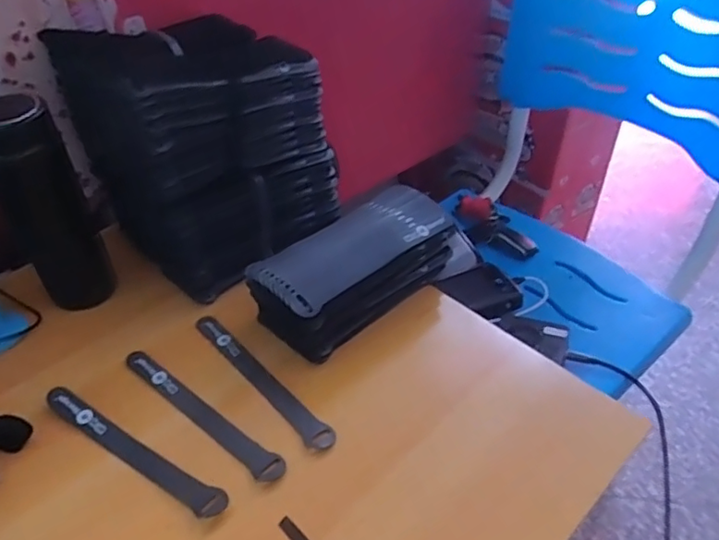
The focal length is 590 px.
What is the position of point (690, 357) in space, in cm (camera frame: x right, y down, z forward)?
(69.0, 18.2, 121.8)

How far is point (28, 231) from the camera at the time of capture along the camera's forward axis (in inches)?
21.88

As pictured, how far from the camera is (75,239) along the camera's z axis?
59.3 centimetres

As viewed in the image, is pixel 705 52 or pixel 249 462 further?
pixel 705 52

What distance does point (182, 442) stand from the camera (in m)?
0.486

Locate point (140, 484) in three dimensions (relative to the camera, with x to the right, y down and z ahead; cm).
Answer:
(-17.4, 17.0, 46.5)

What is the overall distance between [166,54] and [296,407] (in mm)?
406

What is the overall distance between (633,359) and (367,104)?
1.090m

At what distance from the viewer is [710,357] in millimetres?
1228

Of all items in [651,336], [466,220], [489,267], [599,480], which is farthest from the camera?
[466,220]

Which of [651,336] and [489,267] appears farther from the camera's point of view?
[489,267]

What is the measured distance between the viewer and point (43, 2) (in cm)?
61.5

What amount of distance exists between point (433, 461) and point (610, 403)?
0.534 ft

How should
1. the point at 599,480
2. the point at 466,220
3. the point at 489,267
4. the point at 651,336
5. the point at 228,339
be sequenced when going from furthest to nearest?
the point at 466,220, the point at 489,267, the point at 651,336, the point at 228,339, the point at 599,480

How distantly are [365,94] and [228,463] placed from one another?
1.280 m

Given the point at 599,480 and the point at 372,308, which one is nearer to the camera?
the point at 599,480

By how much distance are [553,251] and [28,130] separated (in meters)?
0.635

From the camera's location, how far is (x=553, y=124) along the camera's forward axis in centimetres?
111.3

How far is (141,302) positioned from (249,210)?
157mm

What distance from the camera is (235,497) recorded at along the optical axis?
454 millimetres

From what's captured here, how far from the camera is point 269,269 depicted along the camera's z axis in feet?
1.782

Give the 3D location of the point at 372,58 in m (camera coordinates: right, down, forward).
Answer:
(0.035, -0.549, 1.520)

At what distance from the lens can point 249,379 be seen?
54.1 centimetres
